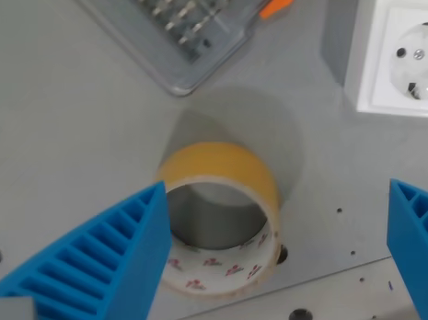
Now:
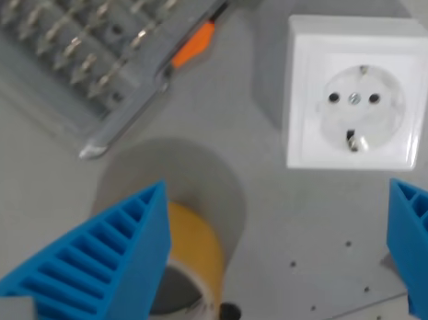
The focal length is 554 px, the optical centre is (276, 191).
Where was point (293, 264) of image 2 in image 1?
[339, 210]
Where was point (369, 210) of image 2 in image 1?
[413, 163]
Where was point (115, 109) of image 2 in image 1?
[204, 55]
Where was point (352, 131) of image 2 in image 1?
[413, 84]
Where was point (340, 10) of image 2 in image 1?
out of view
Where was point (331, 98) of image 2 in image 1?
[398, 53]
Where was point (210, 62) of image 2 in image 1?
[288, 17]
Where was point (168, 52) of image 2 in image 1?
[257, 5]
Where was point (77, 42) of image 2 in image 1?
out of view
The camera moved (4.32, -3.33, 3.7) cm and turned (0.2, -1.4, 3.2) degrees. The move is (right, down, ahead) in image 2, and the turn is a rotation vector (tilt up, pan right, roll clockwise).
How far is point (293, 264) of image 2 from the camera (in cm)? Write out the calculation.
Same point in image 1: (339, 210)
Lens distortion: small
Without the rotation = (339, 210) rotated by (-0.2, 1.4, -3.2) degrees = (354, 208)
Disparity in x = 354 - 293 = 61 px
Pixels from centre = 354 - 276 = 78 px
Depth = (focal length · move right - pixels from centre · move ahead) / disparity = (554 · 4.32 - 78 · 3.7) / 61 = (2393.28 - 288.6) / 61 = 2104.68 / 61 = 34.5 cm
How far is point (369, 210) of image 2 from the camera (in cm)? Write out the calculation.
Same point in image 1: (413, 163)
Lens distortion: small
Without the rotation = (413, 163) rotated by (-0.2, 1.4, -3.2) degrees = (426, 157)
Disparity in x = 426 - 369 = 57 px
Pixels from centre = 426 - 276 = 150 px
Depth = (focal length · move right - pixels from centre · move ahead) / disparity = (554 · 4.32 - 150 · 3.7) / 57 = (2393.28 - 555) / 57 = 1838.28 / 57 = 32.3 cm
